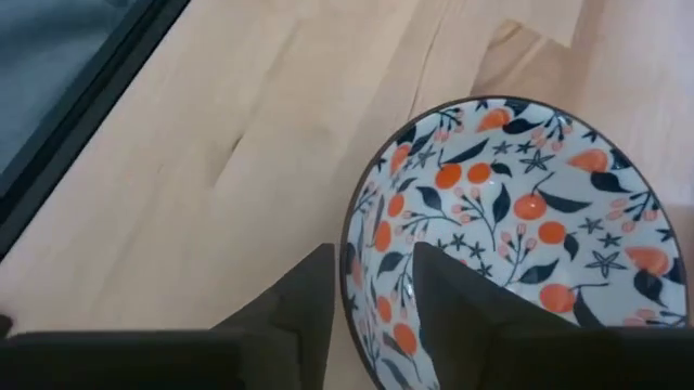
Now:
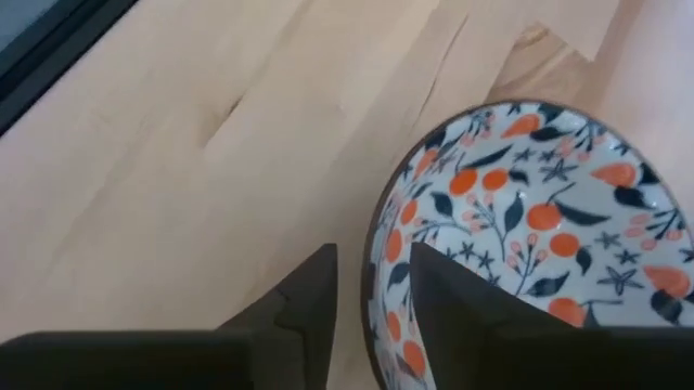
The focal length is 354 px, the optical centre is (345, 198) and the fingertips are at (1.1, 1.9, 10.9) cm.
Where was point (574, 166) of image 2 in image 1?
[550, 156]
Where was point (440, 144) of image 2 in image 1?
[412, 140]
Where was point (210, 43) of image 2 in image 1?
[209, 91]
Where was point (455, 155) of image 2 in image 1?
[434, 150]
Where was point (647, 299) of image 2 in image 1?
[631, 279]
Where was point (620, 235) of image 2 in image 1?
[602, 220]
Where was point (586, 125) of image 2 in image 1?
[553, 115]
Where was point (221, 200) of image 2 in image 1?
[235, 228]
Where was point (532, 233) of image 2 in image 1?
[521, 223]
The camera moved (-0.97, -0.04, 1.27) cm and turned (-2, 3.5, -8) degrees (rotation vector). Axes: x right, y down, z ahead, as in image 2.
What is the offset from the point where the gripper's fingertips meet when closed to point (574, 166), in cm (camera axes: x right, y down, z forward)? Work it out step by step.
In image 1: (550, 156)
Lens distortion: small
With the camera's turn undone = (550, 156) rotated by (2, -3.5, 8) degrees = (527, 172)
Parallax in x = 527 - 574 = -47 px
Pixels from centre = 527 - 345 = 182 px
Depth = (focal length * move right - pixels from centre * move ahead) / parallax = (354 * (-0.97) - 182 * 1.27) / (-47) = (-343.38 - 231.14) / (-47) = -574.52 / (-47) = 12.2 cm
Right of the camera = (x - centre x) * depth / focal length = (574 - 345) * 12.2 / 354 = 7.9 cm
Down from the camera = (y - centre y) * depth / focal length = (166 - 198) * 12.2 / 354 = -1.1 cm
Offset = (right, down, depth) - fingertips = (7.9, -1.1, 12.2) - (1.1, 1.9, 10.9) = (6.8, -3.0, 1.3) cm
Is that point where the fingertips would close? no
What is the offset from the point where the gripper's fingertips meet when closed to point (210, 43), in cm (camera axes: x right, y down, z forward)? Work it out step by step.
In image 1: (209, 91)
Lens distortion: small
With the camera's turn undone = (209, 91) rotated by (2, -3.5, 8) degrees = (200, 54)
Parallax in y = 54 - 43 = 11 px
Pixels from centre = 54 - 198 = -144 px
Depth = (focal length * move down - pixels from centre * move ahead) / parallax = (354 * (-0.04) - (-144) * 1.27) / 11 = (-14.16 - (-182.88)) / 11 = 168.72 / 11 = 15.3 cm
Right of the camera = (x - centre x) * depth / focal length = (210 - 345) * 15.3 / 354 = -5.8 cm
Down from the camera = (y - centre y) * depth / focal length = (43 - 198) * 15.3 / 354 = -6.7 cm
Offset = (right, down, depth) - fingertips = (-5.8, -6.7, 15.3) - (1.1, 1.9, 10.9) = (-6.9, -8.6, 4.4) cm
Is that point where the fingertips would close? no
